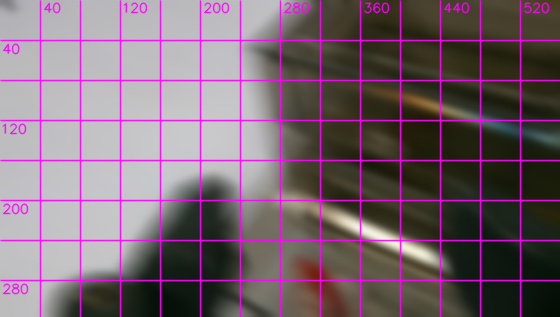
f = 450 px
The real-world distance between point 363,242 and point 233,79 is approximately 153 millimetres.
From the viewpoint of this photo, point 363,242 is 204 millimetres away.
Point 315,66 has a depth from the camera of 134 millimetres.
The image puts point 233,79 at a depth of 305 millimetres.
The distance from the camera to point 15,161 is 284 millimetres.
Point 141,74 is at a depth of 325 millimetres.
